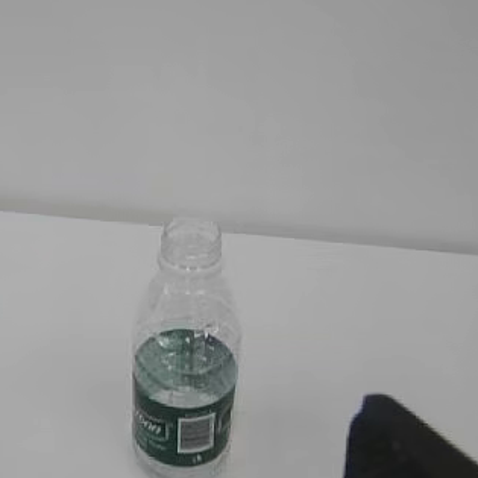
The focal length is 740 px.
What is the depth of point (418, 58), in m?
0.52
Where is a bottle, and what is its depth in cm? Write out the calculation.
Pixel: (187, 325)
Opposite edges: (133, 351), (238, 352)
Apparent size = √((238 - 133)² + (352 - 351)²) = 105 px
Actual size ≈ 5.5 cm
Depth = focal length × actual size / apparent size = 740 × 5.5 / 105 = 38.8 cm
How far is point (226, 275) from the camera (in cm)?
59.5
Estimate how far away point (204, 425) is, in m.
0.40
